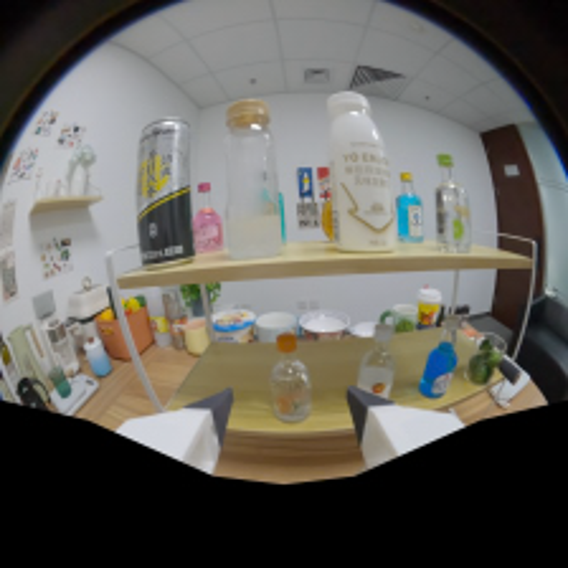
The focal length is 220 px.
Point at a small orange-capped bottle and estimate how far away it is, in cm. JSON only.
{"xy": [290, 386], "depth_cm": 18.8}
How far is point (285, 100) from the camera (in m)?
1.596
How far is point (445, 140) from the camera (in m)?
1.529
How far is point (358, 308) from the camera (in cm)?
205.5
